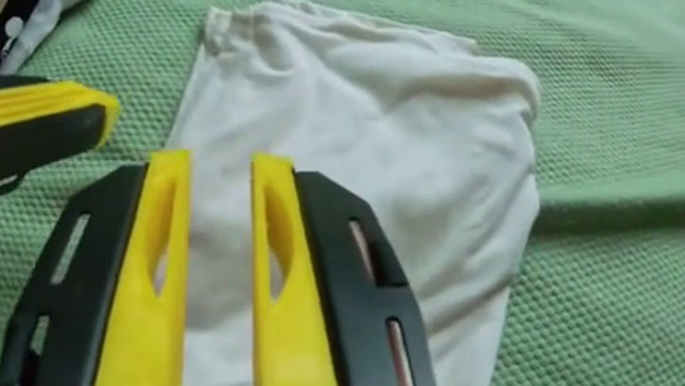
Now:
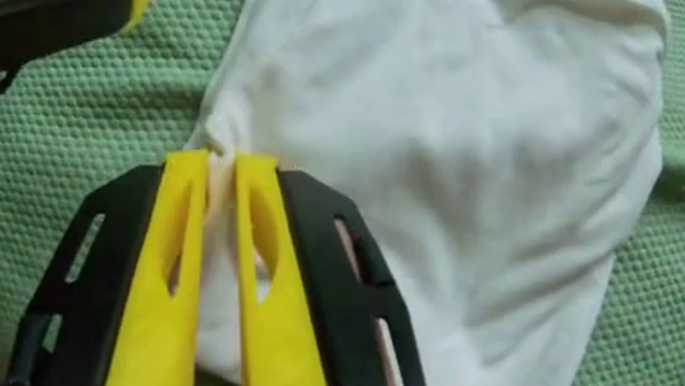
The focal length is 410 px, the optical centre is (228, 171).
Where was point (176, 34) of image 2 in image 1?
[124, 141]
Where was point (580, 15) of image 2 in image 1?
[449, 96]
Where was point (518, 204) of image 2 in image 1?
[402, 254]
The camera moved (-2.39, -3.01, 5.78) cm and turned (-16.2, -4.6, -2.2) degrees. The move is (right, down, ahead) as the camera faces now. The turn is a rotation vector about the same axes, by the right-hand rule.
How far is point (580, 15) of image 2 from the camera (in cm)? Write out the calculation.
Same point in image 1: (449, 96)
Lens distortion: too large to triangulate
Depth by eye ≈ 18.9 cm
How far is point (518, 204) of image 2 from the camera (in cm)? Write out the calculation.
Same point in image 1: (402, 254)
Lens distortion: too large to triangulate
Depth by eye ≈ 18.9 cm
